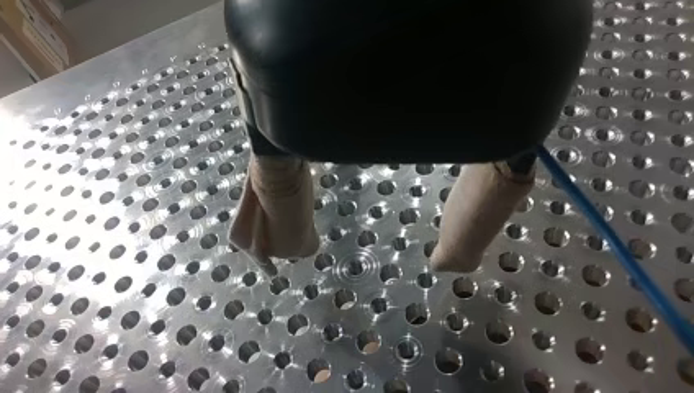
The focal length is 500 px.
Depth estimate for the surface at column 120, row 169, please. approximately 26.6 cm
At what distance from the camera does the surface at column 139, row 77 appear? approximately 32.1 cm
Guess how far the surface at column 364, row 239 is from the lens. approximately 20.4 cm
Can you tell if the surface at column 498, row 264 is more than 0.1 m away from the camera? yes
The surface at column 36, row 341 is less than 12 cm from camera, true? no
